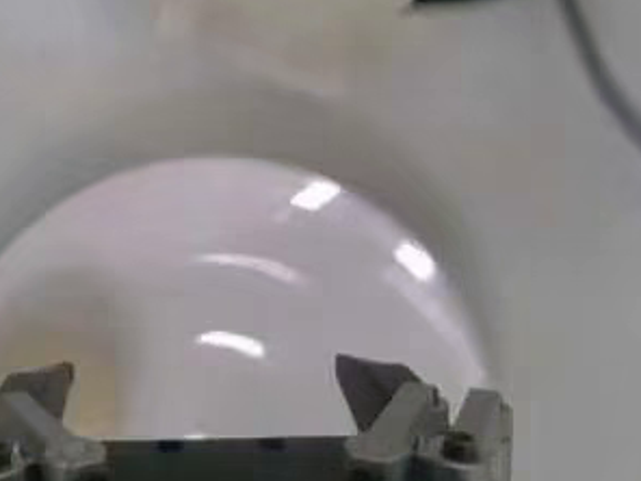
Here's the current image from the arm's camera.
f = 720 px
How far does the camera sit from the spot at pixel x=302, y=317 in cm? 41.9
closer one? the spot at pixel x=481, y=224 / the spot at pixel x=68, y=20 spot at pixel x=68, y=20
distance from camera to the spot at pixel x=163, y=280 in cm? 39.8
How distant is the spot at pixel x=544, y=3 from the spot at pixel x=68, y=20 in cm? 28.6
